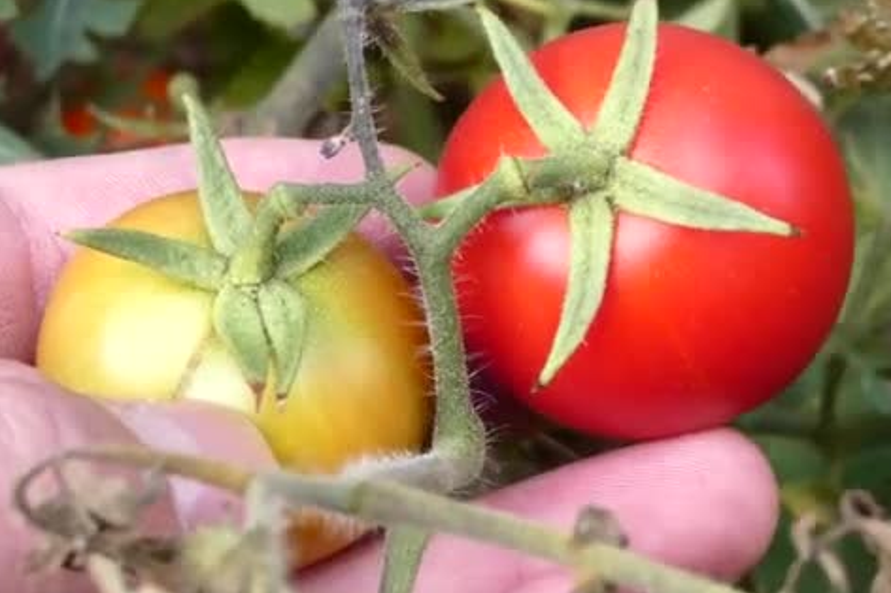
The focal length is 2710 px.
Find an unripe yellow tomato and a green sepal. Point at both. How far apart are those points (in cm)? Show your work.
Unripe yellow tomato: at (195, 365), depth ≈ 32.5 cm
Green sepal: at (582, 278), depth ≈ 32.4 cm
Offset across the image ≈ 4.8 cm
Depth offset = 32.5 − 32.4 = 0.1 cm
Straight-line distance = √(offset across the image² + depth offset²) = √(4.8² + 0.1²) = 4.8 cm
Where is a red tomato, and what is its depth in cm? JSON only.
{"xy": [661, 274], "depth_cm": 32.5}
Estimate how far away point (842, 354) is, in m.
0.413
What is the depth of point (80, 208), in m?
0.395
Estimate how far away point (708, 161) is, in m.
0.326
